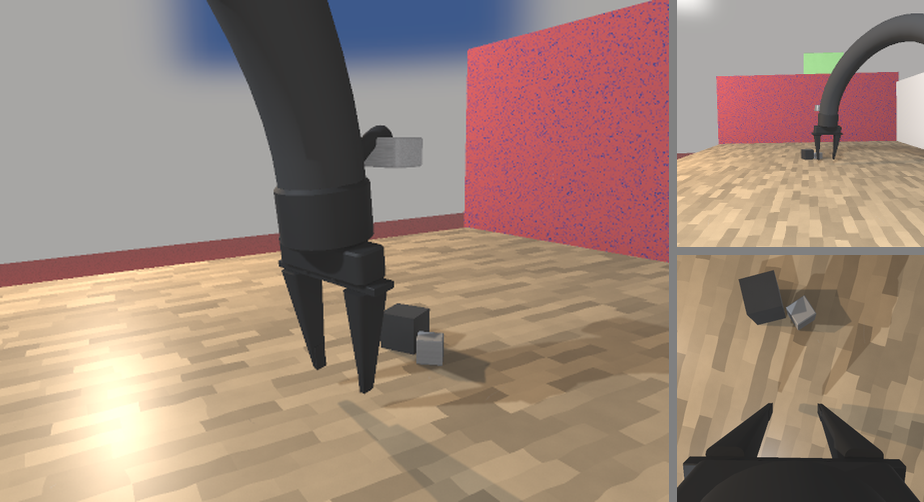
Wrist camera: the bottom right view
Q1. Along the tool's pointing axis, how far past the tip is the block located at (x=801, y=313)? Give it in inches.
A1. Around 0.2 in forward.

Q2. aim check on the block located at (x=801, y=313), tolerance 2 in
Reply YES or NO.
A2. NO

